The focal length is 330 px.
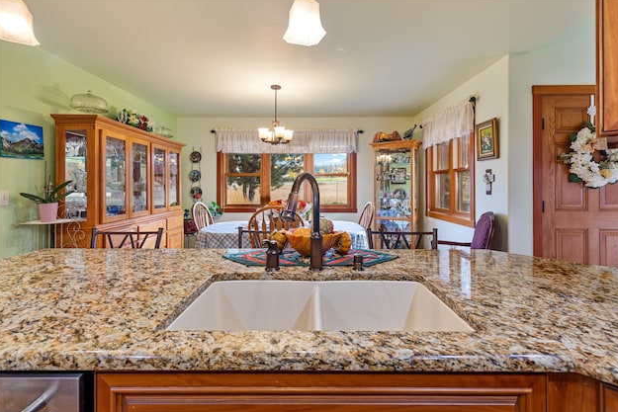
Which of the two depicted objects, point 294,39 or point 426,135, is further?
point 426,135

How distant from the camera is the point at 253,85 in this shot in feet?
12.0

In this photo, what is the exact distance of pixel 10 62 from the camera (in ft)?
8.18

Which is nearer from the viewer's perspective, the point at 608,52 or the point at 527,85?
the point at 608,52

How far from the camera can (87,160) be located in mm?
2851

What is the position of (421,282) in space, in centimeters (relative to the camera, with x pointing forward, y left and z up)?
(108, -37, -25)

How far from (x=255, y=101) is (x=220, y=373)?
162 inches

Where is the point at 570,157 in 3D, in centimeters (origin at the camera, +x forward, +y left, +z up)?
(279, -223, 41)

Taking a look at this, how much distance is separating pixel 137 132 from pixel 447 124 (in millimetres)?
3489

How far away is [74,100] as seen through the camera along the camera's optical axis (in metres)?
2.89

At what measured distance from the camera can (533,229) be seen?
2863 millimetres

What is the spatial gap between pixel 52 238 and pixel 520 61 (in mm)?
4312

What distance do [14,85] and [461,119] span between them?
13.2ft

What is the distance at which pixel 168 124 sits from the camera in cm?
506

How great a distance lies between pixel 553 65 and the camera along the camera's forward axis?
2808 mm

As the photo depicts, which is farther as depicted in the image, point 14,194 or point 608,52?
point 14,194

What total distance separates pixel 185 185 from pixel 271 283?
4.67 meters

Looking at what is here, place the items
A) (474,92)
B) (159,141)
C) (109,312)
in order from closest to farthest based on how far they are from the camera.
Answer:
(109,312) < (474,92) < (159,141)

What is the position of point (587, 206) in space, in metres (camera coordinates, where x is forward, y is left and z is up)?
(2.85, -2.43, -0.01)

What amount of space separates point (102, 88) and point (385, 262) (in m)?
3.69

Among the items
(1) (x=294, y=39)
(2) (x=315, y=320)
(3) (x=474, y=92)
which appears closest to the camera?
(2) (x=315, y=320)

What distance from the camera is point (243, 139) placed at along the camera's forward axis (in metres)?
5.22

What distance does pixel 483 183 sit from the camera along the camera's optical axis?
3285 millimetres
